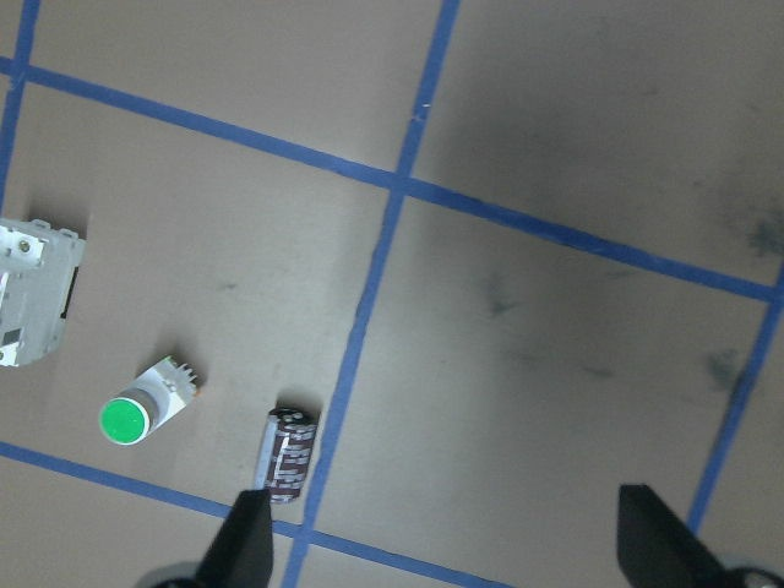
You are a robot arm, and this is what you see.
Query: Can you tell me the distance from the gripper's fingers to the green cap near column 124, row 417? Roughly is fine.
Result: 24 cm
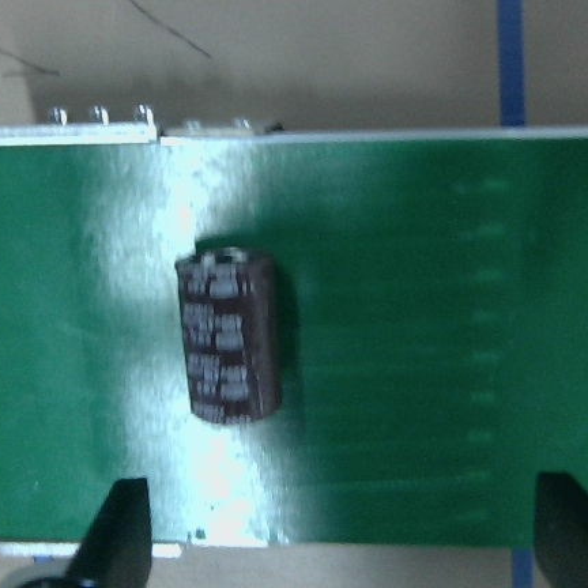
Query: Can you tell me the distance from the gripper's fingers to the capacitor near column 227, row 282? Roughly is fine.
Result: 7 cm
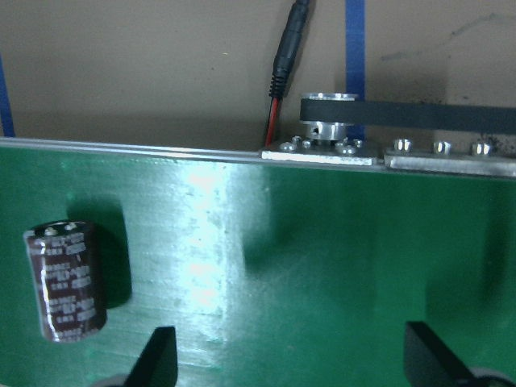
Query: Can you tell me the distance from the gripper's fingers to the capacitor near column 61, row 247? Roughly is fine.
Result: 11 cm
